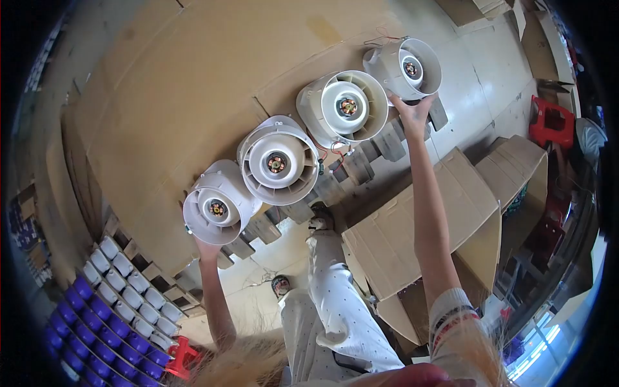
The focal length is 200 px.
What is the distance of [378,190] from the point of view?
2.455ft

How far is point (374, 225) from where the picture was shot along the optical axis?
48.1cm

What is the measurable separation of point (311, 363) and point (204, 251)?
38.5cm

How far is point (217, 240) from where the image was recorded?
35.2 cm

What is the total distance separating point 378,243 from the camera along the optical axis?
46.6cm

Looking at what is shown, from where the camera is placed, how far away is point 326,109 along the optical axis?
0.989ft

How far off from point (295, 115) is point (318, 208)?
50.0 centimetres

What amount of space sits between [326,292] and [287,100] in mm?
400

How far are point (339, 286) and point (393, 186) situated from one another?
46.8 centimetres

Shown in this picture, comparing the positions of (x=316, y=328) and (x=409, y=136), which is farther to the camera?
(x=316, y=328)

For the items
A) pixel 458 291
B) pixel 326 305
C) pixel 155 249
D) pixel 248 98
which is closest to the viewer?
pixel 458 291

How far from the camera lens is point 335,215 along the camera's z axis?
32.13 inches

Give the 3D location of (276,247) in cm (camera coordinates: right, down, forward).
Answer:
(-14.6, 24.7, 86.7)

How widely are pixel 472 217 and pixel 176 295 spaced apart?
1351 millimetres

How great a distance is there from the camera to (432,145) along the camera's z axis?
740 millimetres

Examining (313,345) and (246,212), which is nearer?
(246,212)

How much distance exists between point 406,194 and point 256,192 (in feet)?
1.215

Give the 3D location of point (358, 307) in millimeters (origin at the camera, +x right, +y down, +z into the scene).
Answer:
(109, 252, 371)

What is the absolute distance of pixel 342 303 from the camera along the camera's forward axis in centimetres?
37.2

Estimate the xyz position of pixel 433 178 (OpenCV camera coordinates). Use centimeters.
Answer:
(23.5, -2.6, 32.0)

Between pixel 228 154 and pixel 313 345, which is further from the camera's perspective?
pixel 313 345

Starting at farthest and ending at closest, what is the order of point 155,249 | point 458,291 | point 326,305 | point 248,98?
point 155,249 → point 326,305 → point 248,98 → point 458,291

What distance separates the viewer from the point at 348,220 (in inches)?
30.78
